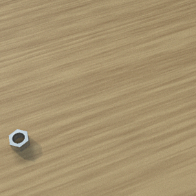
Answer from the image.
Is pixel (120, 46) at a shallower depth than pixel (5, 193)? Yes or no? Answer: no
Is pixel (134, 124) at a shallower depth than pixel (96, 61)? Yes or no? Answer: yes
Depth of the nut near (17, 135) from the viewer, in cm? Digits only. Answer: 20.4
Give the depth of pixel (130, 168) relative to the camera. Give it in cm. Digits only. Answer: 19.3
